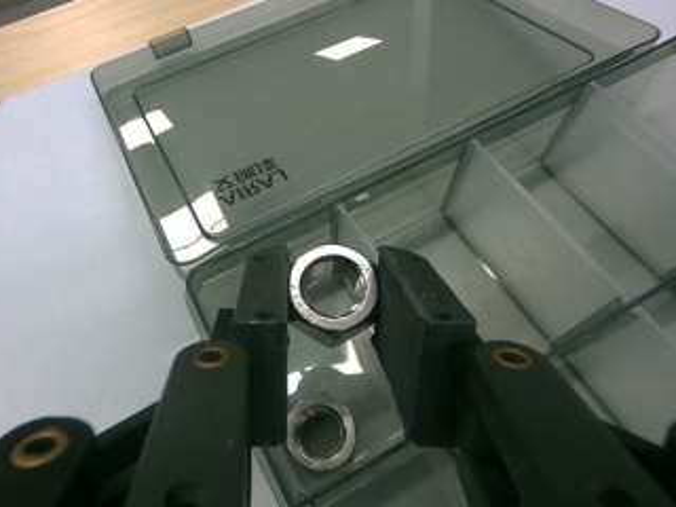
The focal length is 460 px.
Input: I'd like to know the distance between the surface at (129, 231) and the surface at (68, 303). (in millimeters) Digits only.
Output: 36
Input: Estimate the camera's range to the surface at (68, 303). (in millimeters) Digits only.
Output: 163
Input: Which is further off, the surface at (524, 113) or the surface at (231, 151)?
Output: surface at (231, 151)
Input: I need to know if the surface at (537, 254) is closer than 200 mm to the camera. Reply YES or NO.
Output: YES.
Input: From the camera's point of view, is the surface at (457, 343) or the surface at (159, 229) farther away?
Output: surface at (159, 229)
Input: Please compute the straight-line distance between the surface at (159, 229) and the surface at (457, 343). (in millimeters) Digits only.
Output: 135
